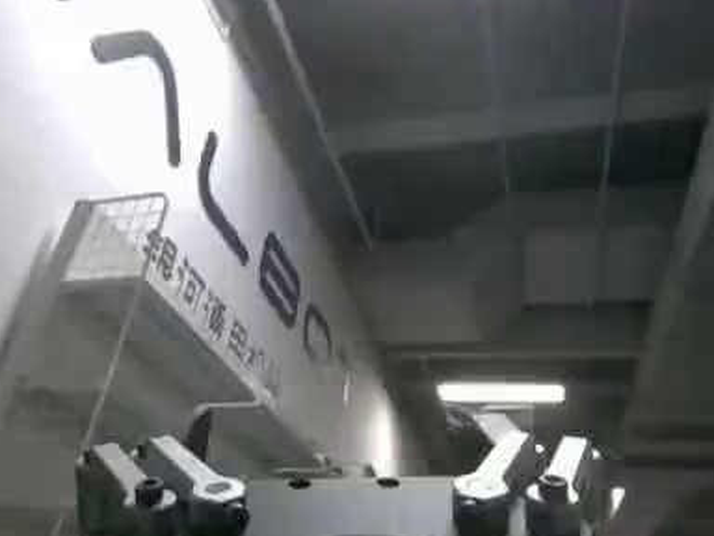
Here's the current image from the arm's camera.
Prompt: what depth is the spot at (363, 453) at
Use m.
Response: about 4.315 m

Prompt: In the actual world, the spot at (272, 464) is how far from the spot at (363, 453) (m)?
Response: about 1.594 m

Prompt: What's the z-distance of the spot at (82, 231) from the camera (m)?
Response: about 1.713 m

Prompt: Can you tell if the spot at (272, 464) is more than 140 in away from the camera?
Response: no

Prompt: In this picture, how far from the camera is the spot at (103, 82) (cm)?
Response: about 188.5 cm

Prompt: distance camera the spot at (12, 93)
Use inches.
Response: about 60.7 in

